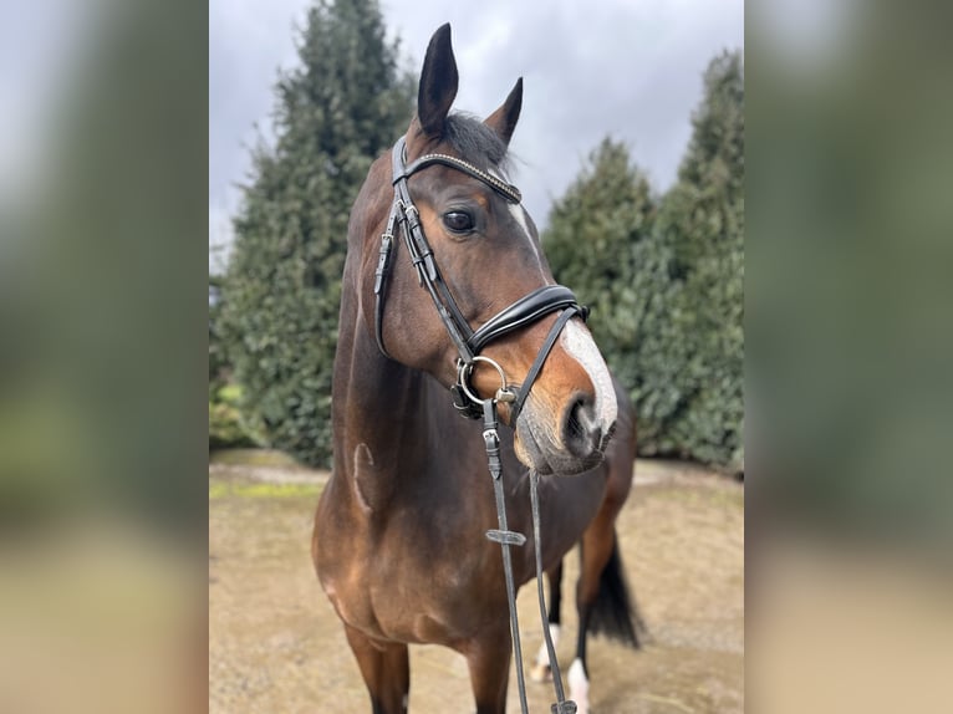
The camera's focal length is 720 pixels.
[INFO] the bridle ring at x=465, y=380 depth (from camera): 44.5 inches
[INFO] the bridle ring at x=465, y=380 width estimate: 2.8 inches
